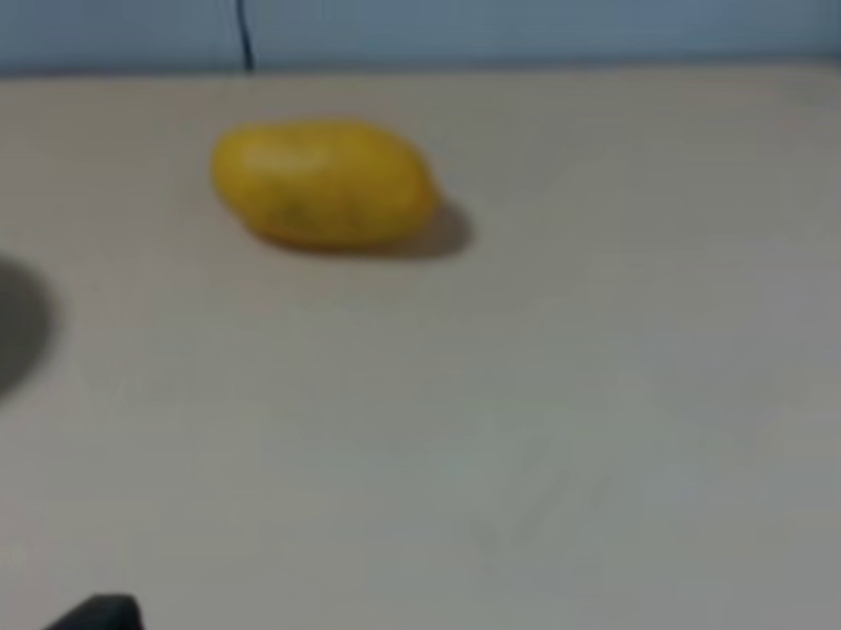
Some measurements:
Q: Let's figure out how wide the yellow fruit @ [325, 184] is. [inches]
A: 2.6 inches.
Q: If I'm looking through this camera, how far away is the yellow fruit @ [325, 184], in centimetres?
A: 50.8 centimetres.
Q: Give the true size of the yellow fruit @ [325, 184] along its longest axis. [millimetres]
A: 114 millimetres.
